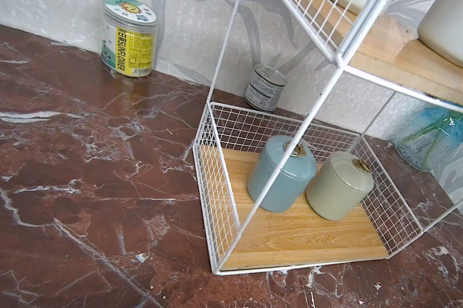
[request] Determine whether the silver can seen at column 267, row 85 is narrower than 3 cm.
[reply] No
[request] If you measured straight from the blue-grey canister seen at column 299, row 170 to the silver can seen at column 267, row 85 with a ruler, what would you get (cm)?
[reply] Roughly 26.3 cm.
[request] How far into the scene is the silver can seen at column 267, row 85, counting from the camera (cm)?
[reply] That's 53.1 cm.
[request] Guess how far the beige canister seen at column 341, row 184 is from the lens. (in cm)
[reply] Close to 37.5 cm.
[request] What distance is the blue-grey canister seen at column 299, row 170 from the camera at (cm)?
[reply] 33.7 cm or so.
